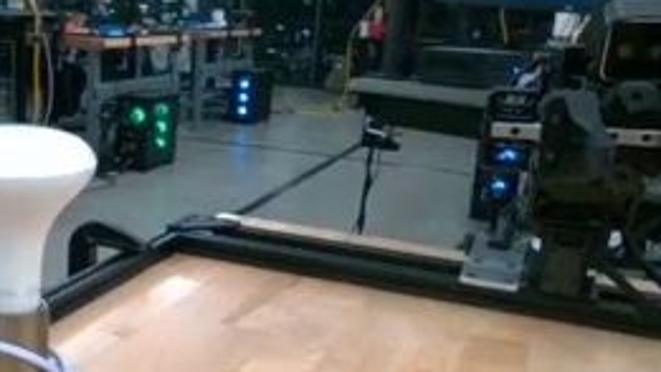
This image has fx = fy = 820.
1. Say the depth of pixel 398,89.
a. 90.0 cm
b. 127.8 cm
b
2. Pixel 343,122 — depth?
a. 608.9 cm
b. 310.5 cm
a
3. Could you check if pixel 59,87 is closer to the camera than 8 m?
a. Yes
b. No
a
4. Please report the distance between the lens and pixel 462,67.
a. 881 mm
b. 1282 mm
b
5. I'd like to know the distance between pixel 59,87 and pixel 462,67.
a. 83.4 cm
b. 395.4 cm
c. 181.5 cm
b
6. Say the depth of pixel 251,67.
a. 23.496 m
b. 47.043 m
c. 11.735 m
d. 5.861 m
d
